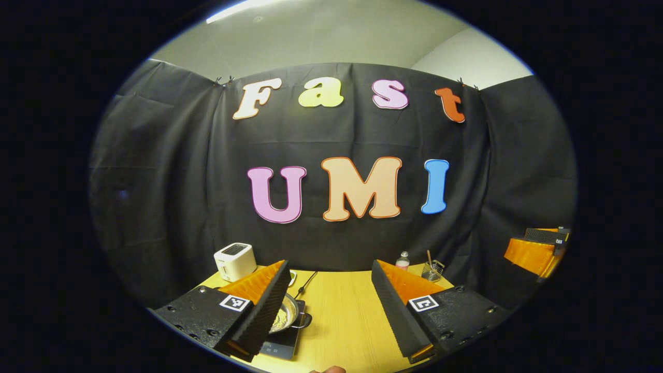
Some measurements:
Which has more distance from the camera: the small bottle at (403, 260) or the spot at (368, 111)? Answer in a sentence.
=> My answer is the spot at (368, 111).
Which has more distance from the camera: the spot at (323, 308) or the white toaster at (234, 260)? Answer in a sentence.
=> My answer is the white toaster at (234, 260).
How far into the scene is the spot at (440, 218), counting from the camera in inches? Answer in a sentence.
=> I'd say 26.4 inches.
How much distance separates the camera from the spot at (456, 183) in inches? Answer in a sentence.
=> It's roughly 25.3 inches from the lens.
